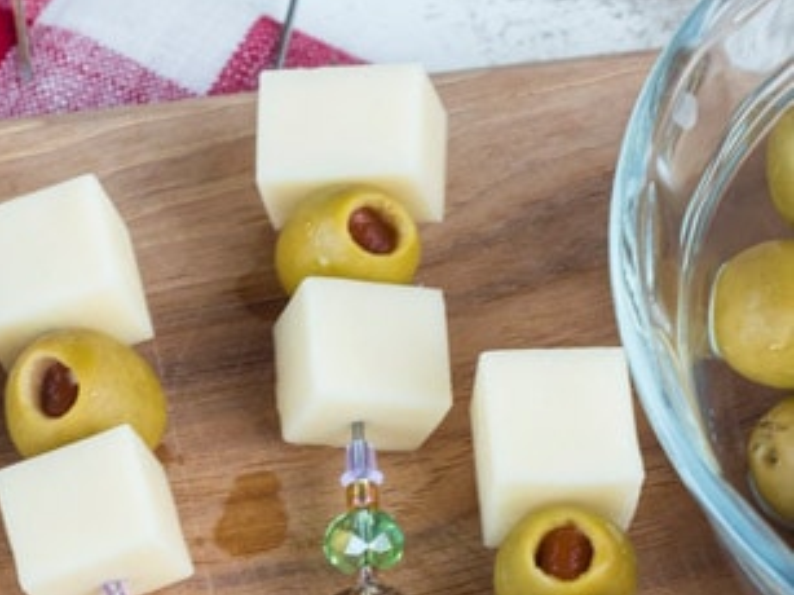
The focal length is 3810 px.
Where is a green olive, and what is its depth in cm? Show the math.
Location: (81, 391)
Edge pixels: (6, 394), (161, 389)
Apparent size = √((161 − 6)² + (394 − 389)²) = 155 px
True size ≈ 1.8 cm
Distance from the camera = focal length × true size ÷ apparent size = 3810 × 1.8 ÷ 155 = 44.2 cm
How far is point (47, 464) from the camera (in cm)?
43.3
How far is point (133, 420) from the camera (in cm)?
44.0
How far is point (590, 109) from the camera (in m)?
0.470
